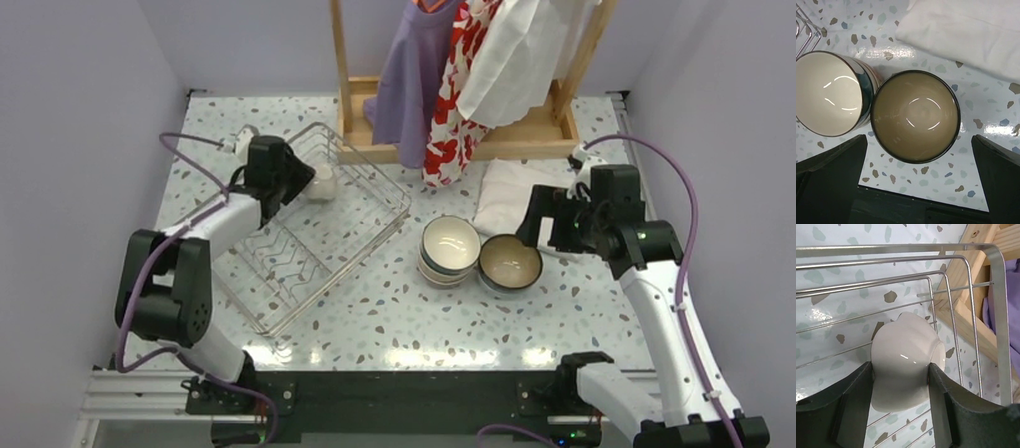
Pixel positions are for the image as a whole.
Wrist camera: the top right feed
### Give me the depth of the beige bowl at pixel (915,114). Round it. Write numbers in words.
Twelve inches.

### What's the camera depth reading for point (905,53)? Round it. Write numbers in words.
Thirteen inches.

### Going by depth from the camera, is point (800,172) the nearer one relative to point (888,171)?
Yes.

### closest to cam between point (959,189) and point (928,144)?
Point (928,144).

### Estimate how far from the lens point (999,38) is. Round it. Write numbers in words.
Ten inches.

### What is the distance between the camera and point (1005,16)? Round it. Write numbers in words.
Ten inches.

